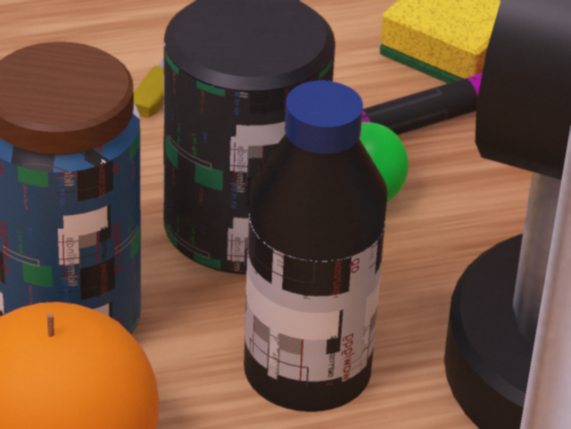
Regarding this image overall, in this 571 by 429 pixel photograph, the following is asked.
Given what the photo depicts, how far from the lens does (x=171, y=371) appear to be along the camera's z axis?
35.54 inches

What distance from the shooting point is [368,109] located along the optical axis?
102.3 centimetres

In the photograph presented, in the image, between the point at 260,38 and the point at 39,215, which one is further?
the point at 260,38

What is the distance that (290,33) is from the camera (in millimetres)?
908

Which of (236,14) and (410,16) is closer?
(236,14)

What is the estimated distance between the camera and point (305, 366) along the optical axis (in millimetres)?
870

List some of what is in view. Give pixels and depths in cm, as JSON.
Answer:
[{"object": "can", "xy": [229, 113], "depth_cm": 89.0}]

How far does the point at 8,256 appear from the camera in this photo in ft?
2.848

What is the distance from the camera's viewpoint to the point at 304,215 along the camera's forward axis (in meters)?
0.823

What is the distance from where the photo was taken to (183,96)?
0.899 m

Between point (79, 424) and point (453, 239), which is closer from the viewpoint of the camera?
point (79, 424)

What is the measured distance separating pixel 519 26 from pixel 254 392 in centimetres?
21.3

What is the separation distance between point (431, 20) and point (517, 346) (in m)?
0.248

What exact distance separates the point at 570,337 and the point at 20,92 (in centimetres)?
29.7

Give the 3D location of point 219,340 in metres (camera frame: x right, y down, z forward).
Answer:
(-0.029, 0.055, 0.918)

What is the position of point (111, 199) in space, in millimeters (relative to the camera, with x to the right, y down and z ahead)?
(-70, -6, 851)

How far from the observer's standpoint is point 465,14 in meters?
1.071

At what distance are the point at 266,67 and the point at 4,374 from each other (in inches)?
7.13
